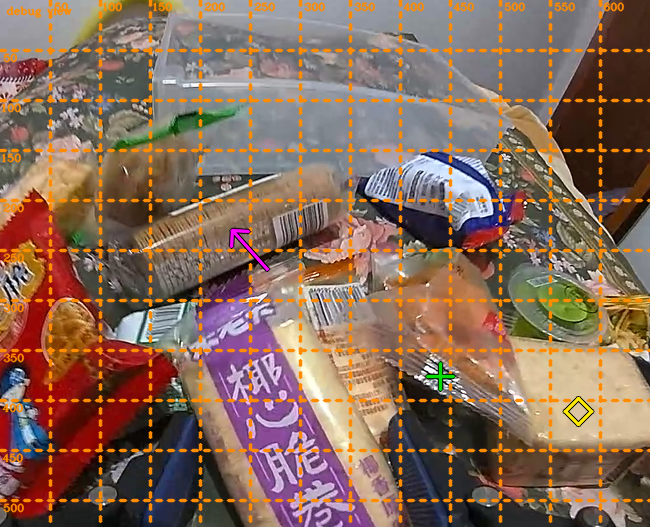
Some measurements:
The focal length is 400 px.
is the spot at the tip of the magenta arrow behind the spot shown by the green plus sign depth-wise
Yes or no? Yes
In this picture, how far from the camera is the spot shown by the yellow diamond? Around 115 mm
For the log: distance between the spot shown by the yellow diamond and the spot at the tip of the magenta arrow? Around 159 mm
